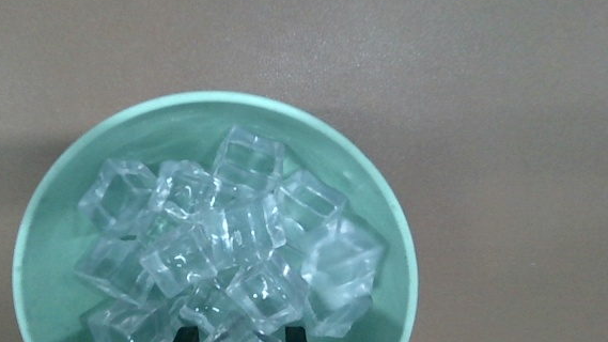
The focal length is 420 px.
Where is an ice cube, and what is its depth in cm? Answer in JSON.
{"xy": [248, 162], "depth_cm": 15.6}
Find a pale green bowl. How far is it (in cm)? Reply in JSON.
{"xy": [178, 127], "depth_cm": 14.4}
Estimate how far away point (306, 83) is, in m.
0.175
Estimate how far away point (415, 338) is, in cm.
19.8
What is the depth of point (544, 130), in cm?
18.0
